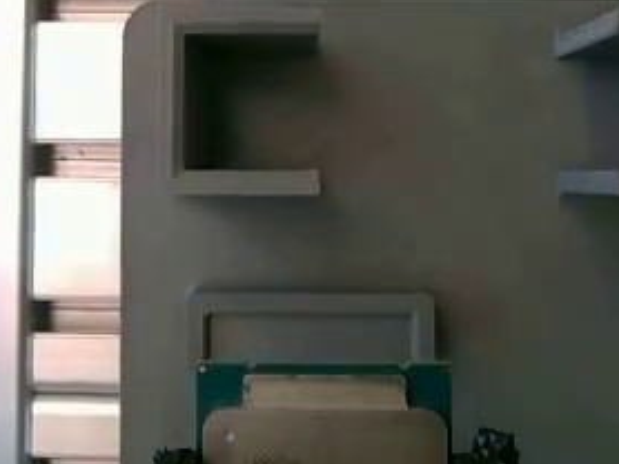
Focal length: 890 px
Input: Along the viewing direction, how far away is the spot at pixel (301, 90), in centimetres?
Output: 21.8 cm
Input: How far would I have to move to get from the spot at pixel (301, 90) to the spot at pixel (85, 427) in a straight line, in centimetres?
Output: 10.1 cm
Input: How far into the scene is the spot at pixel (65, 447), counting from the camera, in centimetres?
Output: 22.8 cm
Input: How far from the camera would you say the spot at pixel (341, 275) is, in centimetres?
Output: 22.1 cm
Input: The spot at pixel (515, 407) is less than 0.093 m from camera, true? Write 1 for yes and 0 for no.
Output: 0
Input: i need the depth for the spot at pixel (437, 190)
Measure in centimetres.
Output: 22.0 cm
